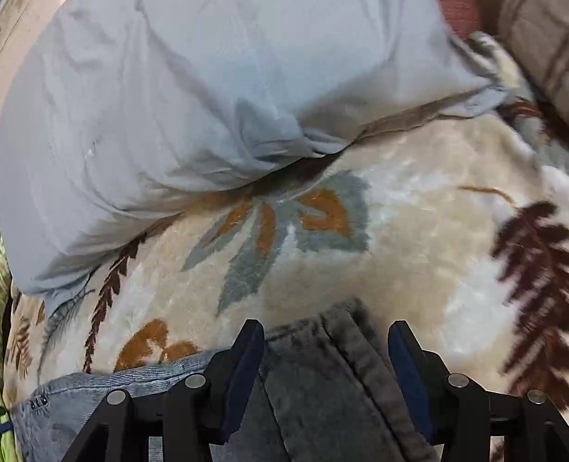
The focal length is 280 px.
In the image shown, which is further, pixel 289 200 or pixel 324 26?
pixel 289 200

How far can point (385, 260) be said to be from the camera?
0.531 feet

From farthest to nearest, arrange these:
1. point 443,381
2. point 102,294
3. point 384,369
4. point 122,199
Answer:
point 102,294
point 122,199
point 384,369
point 443,381

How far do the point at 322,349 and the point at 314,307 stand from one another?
0.028m

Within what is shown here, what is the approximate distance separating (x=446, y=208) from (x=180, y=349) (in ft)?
0.705

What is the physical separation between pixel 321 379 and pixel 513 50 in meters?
0.307

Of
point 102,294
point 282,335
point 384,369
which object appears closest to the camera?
point 384,369

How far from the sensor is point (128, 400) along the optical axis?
0.219ft

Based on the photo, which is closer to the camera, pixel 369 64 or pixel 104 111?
pixel 369 64

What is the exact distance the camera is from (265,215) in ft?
0.731

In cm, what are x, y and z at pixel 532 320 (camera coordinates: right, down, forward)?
(12.8, 4.6, 10.2)

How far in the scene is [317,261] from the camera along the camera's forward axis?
18.3cm

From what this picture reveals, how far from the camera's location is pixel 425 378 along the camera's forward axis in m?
0.072

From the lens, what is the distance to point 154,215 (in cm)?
22.5

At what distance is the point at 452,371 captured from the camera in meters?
0.113

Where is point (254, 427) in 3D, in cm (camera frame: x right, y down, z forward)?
(-2.1, 11.2, 13.6)

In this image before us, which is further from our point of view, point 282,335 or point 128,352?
point 128,352

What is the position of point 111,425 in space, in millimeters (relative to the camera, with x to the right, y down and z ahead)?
(-51, 52, 55)

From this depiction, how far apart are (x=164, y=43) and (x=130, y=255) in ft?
0.708

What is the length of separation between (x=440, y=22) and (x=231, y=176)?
0.577 feet

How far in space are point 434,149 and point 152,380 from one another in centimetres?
27.1

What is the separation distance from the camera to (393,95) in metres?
0.154

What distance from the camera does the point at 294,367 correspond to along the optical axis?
5.81 inches
